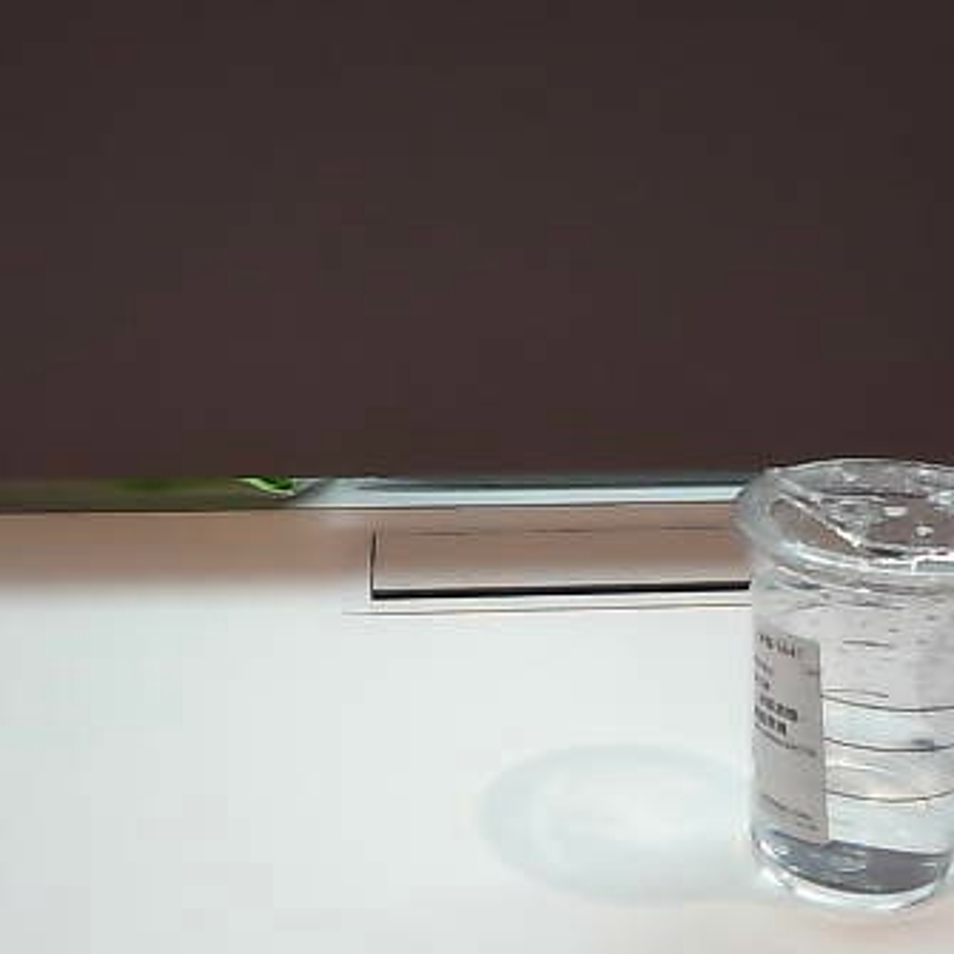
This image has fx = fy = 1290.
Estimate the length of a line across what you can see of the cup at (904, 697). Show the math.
Physical size ≈ 13.8 cm
Edges: (904, 462), (904, 904)
Apparent size = 904 − 462 = 442 px
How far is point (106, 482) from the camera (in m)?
0.741
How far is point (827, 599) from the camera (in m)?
0.358
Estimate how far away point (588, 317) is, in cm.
70.6
